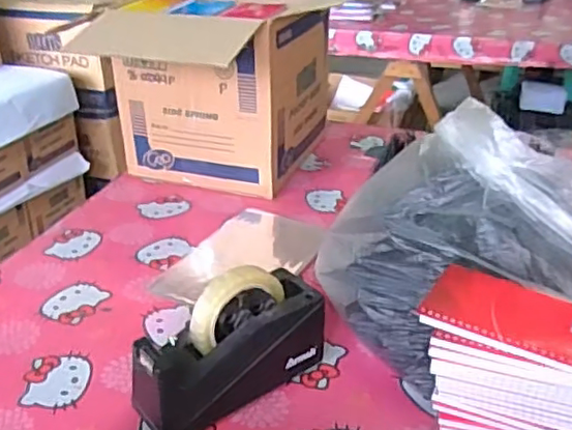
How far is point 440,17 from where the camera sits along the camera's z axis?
251.8 cm

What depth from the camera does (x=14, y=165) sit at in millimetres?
2277

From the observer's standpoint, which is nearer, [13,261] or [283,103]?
[13,261]

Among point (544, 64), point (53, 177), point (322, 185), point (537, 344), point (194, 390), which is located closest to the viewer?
point (537, 344)

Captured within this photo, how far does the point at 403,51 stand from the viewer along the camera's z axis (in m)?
2.272

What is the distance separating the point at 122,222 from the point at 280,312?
0.469m

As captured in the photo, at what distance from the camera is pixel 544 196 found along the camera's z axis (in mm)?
631

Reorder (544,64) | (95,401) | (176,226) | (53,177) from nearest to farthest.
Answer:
(95,401)
(176,226)
(544,64)
(53,177)

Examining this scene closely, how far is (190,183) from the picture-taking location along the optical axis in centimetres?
113.1

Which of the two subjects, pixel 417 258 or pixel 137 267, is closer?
pixel 417 258

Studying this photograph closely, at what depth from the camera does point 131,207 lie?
3.552ft

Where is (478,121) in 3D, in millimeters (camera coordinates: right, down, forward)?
(202, -98, 672)

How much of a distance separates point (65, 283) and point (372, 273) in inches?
17.60

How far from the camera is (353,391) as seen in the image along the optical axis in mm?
690

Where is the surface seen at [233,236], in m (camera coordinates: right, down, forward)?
(-0.084, 0.035, 1.016)

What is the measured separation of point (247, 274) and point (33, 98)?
1.902 m

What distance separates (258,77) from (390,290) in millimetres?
458

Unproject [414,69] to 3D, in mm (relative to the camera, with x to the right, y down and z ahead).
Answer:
(473, -534, 2353)

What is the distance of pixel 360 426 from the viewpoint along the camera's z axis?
64.8 centimetres

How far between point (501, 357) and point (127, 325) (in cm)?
47.2

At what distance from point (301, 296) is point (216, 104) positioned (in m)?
0.466

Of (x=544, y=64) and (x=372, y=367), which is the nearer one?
(x=372, y=367)

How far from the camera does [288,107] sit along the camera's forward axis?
42.54 inches
